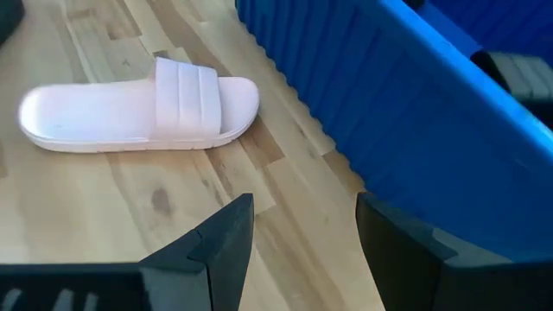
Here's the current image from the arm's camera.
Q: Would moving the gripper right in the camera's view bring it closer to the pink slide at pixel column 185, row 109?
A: No
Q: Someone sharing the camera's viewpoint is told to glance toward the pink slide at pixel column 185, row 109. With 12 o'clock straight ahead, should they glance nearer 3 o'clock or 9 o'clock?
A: 9 o'clock
